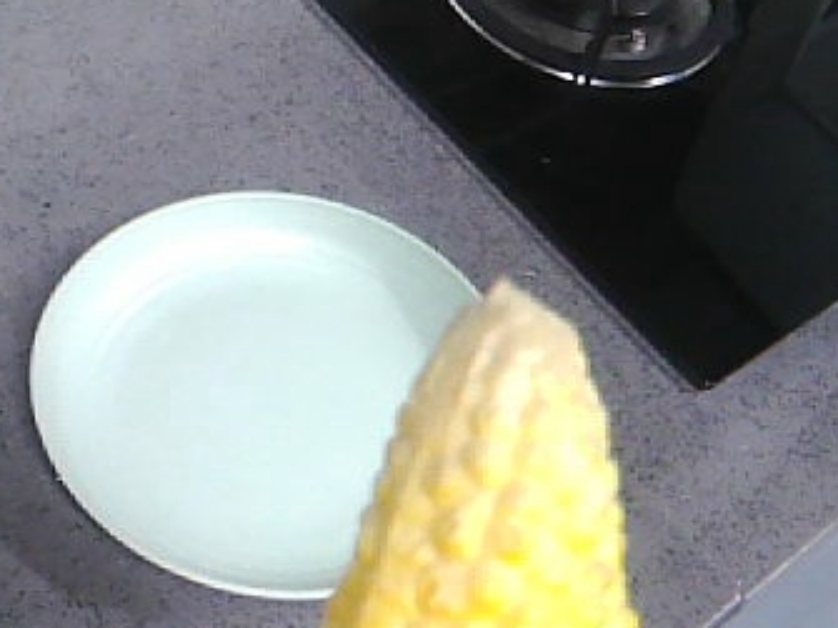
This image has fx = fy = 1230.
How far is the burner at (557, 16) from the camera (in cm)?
69.8
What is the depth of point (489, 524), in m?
0.102
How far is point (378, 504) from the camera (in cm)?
11.0
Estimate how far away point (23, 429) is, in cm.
47.8
